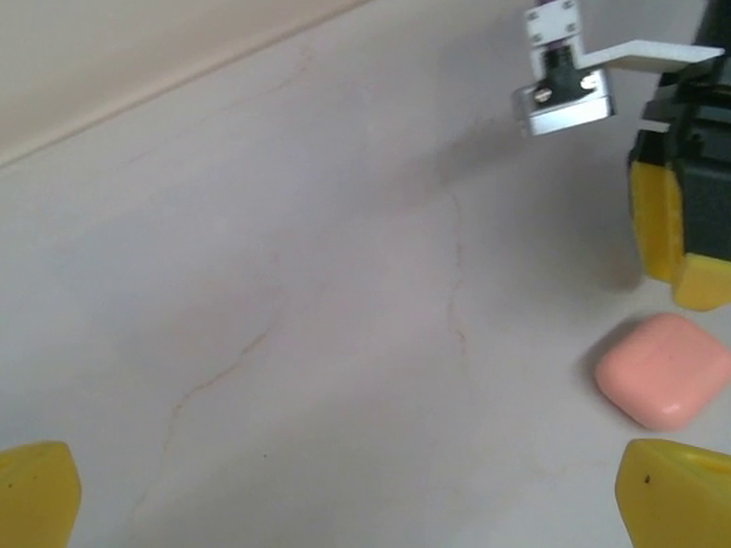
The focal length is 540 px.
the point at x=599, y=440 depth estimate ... 0.259 m.
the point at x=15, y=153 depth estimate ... 0.449 m.
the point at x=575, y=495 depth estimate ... 0.245 m.
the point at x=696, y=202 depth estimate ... 0.212 m.
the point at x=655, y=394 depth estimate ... 0.250 m.
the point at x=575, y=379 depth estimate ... 0.279 m.
